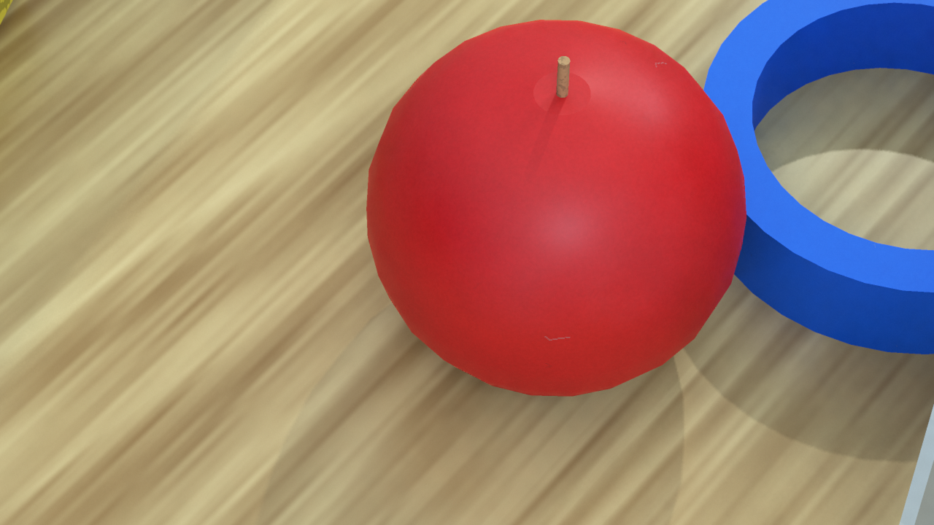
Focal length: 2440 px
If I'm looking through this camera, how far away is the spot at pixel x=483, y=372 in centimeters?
52.4 centimeters.
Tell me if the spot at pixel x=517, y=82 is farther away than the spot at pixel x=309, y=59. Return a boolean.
False
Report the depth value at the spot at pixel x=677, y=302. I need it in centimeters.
51.1 centimeters.
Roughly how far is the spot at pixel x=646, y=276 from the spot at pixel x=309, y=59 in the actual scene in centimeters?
14.6 centimeters.
